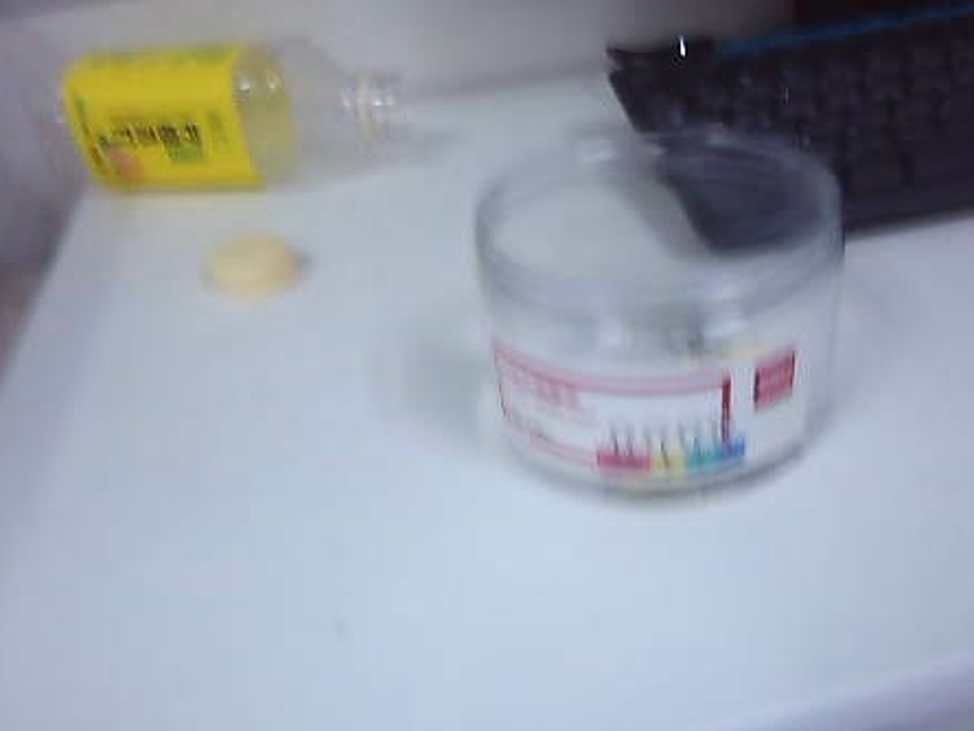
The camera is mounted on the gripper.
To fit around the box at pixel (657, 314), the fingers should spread 9.3cm.
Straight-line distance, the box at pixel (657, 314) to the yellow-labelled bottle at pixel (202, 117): 30.7cm.
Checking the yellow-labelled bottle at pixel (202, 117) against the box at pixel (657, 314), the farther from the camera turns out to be the yellow-labelled bottle.
